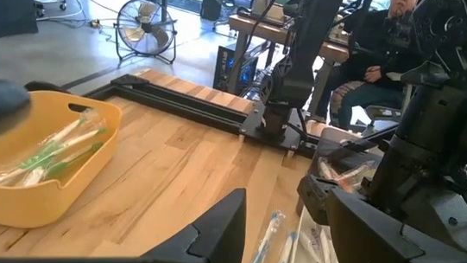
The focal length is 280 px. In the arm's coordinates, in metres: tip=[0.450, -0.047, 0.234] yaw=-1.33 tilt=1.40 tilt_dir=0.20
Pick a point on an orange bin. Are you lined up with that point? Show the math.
Orange bin: at (23, 208)
Where the gripper would land, going straight down: below the picture
Offset right in the picture ≈ -0.234 m
Offset up in the picture ≈ 0.138 m
Picture right, in the arm's axes = (cos(yaw), sin(yaw)) = (cos(-1.33), sin(-1.33)) = (0.238, -0.971)
Picture up, in the arm's axes = (-sin(yaw), cos(yaw)) = (0.971, 0.238)
Move = offset right × picture right + offset up × picture up = -0.234 × (0.238, -0.971) + 0.138 × (0.971, 0.238) = (0.078, 0.260) m
Target = tip + move = (0.450, -0.047) + (0.078, 0.260) = (0.528, 0.213) m
Length of the move = √(0.078² + 0.260²) = 0.271 m
Lined up (within 0.02 m)? 0.271 ≥ 0.02, so no
